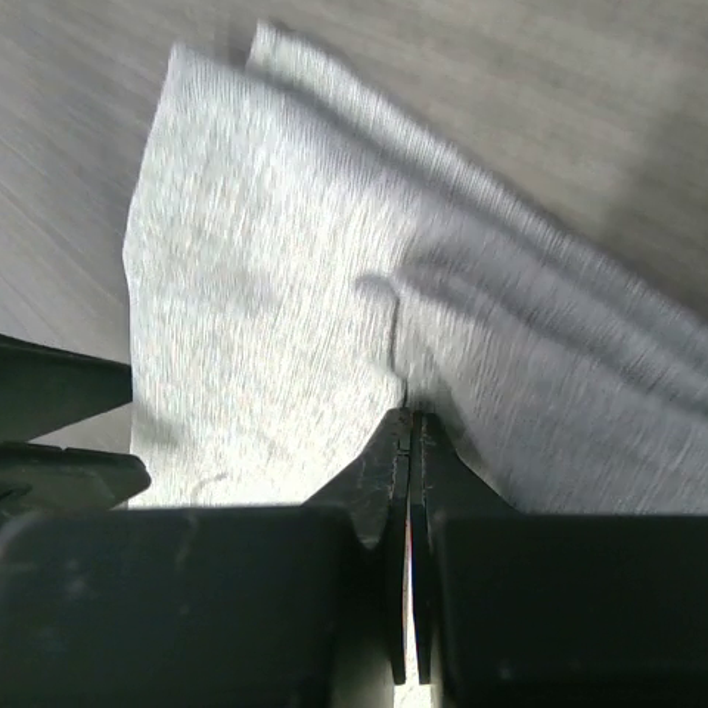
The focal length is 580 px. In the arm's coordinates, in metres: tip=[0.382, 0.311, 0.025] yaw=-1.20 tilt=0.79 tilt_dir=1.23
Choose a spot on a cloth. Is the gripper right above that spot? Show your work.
Cloth: at (331, 272)
Going straight down, the gripper lands at: (432, 411)
Gap right in the picture ≈ -0.025 m
Gap up in the picture ≈ 0.037 m
Picture right, in the arm's axes = (cos(yaw), sin(yaw)) = (cos(-1.20), sin(-1.20)) = (0.362, -0.932)
Picture up, in the arm's axes = (-sin(yaw), cos(yaw)) = (0.932, 0.362)
Move = gap right × picture right + gap up × picture up = -0.025 × (0.362, -0.932) + 0.037 × (0.932, 0.362) = (0.025, 0.037) m
New position = tip + move = (0.382, 0.311) + (0.025, 0.037) = (0.407, 0.348) m
Distance to move = √(0.025² + 0.037²) = 0.045 m
Lined up (within 0.02 m)? 0.045 ≥ 0.02, so no
